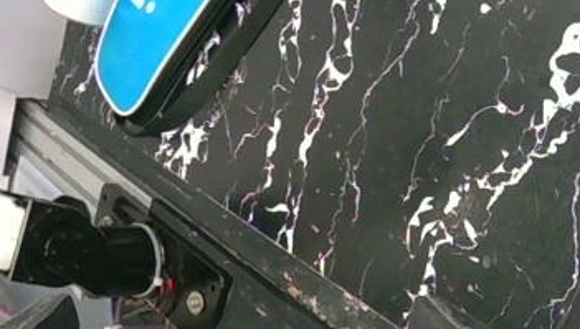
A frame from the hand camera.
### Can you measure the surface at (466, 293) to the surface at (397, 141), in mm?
about 103mm

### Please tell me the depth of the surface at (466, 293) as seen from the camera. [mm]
about 415mm

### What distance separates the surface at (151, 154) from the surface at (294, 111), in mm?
about 182mm

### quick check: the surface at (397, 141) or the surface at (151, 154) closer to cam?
the surface at (397, 141)

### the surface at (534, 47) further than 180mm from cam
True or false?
true

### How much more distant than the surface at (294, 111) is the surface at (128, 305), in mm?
about 136mm

